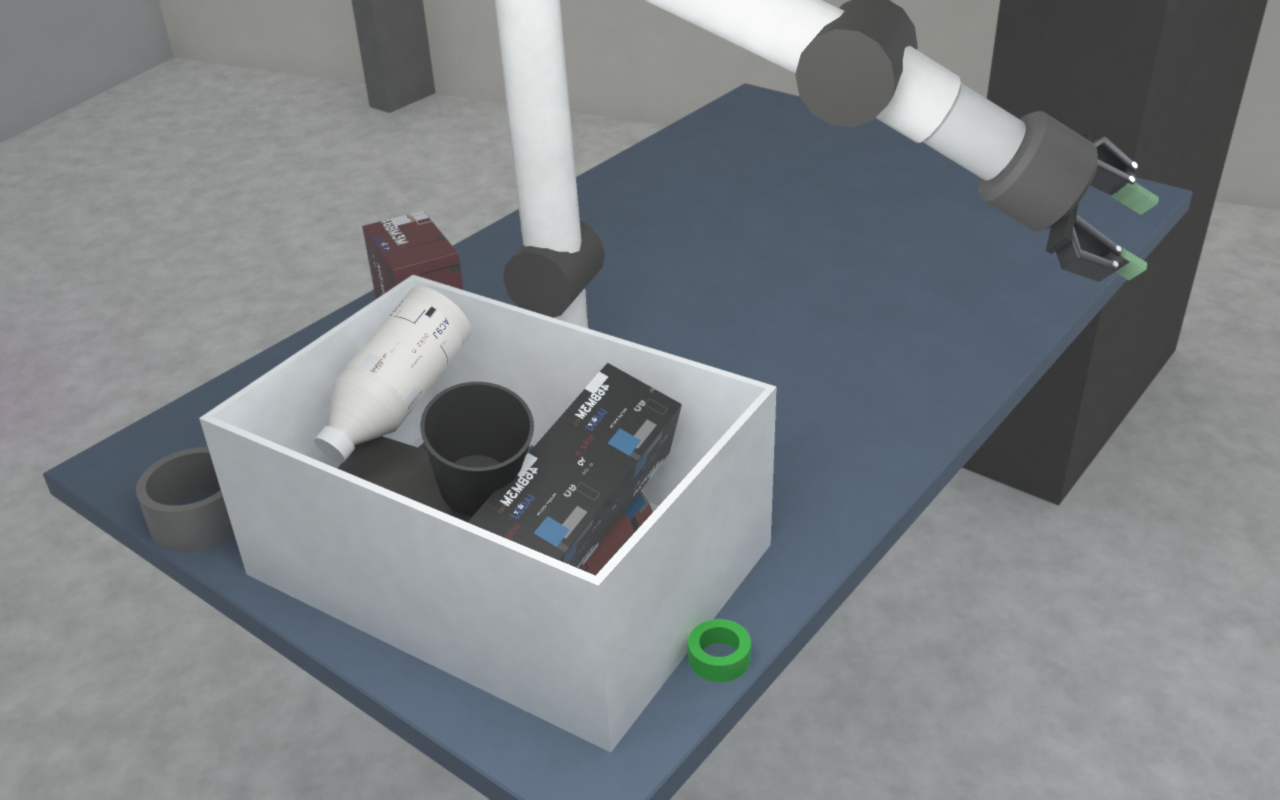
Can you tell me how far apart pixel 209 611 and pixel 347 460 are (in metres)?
1.306

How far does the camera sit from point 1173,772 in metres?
1.821

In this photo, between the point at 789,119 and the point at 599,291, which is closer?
the point at 599,291

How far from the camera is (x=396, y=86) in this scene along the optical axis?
4002mm

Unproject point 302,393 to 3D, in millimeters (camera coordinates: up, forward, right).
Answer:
(6, 1054, -292)

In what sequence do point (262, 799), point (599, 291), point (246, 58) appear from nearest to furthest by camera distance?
point (599, 291) → point (262, 799) → point (246, 58)

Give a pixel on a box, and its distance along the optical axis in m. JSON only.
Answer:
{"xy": [585, 469], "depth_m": 0.939}

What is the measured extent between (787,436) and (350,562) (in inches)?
17.92

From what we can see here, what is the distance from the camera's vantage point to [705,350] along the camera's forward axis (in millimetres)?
1334

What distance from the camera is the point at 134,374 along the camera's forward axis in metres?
2.798

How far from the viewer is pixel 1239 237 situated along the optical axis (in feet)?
10.316

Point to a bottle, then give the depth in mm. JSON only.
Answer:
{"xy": [393, 371], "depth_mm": 996}

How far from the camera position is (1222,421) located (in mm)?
2515

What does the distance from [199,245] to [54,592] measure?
1.337m

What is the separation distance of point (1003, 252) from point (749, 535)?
65.4 cm

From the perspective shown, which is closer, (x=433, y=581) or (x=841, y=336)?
(x=433, y=581)

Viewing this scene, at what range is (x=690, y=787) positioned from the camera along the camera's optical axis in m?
1.828

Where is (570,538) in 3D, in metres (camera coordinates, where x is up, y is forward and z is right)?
(-0.102, 0.899, -0.051)

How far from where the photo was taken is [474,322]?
3.691ft
